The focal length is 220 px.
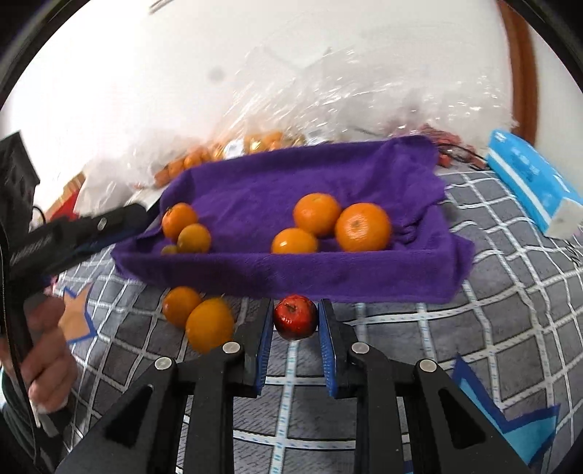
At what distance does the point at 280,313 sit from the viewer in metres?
0.11

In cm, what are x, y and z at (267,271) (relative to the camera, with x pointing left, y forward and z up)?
(1.9, 14.6, -1.5)

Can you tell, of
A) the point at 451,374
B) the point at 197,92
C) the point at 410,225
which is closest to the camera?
the point at 451,374

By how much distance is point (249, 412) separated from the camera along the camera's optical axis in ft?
0.33

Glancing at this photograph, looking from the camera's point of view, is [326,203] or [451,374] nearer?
[451,374]

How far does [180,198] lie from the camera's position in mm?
296

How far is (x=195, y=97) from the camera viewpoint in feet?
1.31

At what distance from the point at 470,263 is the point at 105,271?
417 mm

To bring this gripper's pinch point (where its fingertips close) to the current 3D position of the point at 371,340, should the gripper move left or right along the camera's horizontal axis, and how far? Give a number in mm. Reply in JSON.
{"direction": "right", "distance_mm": 45}

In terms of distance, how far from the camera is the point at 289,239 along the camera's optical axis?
0.16 metres

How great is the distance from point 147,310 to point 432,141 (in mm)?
384

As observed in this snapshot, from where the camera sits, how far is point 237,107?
359 millimetres

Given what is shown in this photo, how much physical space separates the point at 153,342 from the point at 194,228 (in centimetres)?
11.1

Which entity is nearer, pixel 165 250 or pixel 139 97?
pixel 165 250

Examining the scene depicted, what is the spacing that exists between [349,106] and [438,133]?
155 millimetres

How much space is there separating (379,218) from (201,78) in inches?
19.74

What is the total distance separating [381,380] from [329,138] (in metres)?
0.34

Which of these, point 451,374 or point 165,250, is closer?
point 451,374

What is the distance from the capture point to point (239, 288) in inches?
6.36

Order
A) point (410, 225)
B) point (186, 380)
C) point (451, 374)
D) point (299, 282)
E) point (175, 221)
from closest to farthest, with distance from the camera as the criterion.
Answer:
point (186, 380) < point (451, 374) < point (299, 282) < point (410, 225) < point (175, 221)

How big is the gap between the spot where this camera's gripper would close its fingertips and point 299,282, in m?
0.02

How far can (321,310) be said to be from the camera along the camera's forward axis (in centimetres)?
11.0

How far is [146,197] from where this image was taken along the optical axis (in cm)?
39.9

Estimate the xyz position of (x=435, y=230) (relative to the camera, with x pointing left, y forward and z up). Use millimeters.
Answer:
(-97, 133, 12)

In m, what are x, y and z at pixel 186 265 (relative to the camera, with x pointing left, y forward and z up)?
(0.086, 0.162, -0.013)

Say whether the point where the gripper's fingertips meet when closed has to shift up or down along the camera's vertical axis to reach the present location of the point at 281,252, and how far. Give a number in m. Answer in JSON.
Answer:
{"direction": "up", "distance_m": 0.033}

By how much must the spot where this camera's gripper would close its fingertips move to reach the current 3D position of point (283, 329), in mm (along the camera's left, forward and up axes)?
(7, -23, -4)
